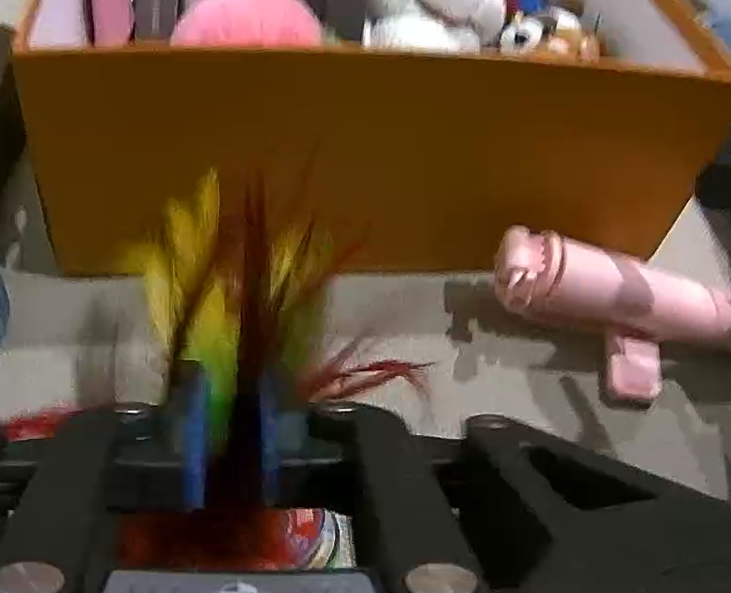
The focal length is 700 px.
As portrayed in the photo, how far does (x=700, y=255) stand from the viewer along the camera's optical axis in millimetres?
382

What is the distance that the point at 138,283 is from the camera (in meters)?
0.304

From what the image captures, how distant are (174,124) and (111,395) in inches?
4.44

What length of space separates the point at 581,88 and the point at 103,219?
19.9 cm

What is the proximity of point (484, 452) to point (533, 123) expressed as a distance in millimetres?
201

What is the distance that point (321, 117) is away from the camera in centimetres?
24.9

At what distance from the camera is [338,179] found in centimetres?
27.6

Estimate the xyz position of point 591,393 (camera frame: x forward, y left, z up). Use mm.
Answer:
(307, -104, -45)

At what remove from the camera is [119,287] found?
0.301m

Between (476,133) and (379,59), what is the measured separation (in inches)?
2.15

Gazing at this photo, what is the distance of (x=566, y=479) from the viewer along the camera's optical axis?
0.088 metres

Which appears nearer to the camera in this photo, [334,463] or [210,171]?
[334,463]

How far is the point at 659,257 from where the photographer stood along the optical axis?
1.218 feet

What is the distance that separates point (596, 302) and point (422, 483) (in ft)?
0.772

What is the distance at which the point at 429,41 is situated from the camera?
362 mm

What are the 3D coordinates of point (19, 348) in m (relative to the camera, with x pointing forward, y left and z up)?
(0.272, 0.146, -0.025)

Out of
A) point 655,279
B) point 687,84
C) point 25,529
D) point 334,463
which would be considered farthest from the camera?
point 655,279

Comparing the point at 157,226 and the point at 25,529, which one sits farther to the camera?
the point at 157,226

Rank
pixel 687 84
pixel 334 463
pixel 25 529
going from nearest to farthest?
pixel 25 529 → pixel 334 463 → pixel 687 84

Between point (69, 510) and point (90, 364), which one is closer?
point (69, 510)

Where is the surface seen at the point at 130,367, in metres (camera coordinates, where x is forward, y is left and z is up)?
(0.279, 0.096, -0.031)

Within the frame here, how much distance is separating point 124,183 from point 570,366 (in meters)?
0.211

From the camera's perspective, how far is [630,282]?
0.300 m
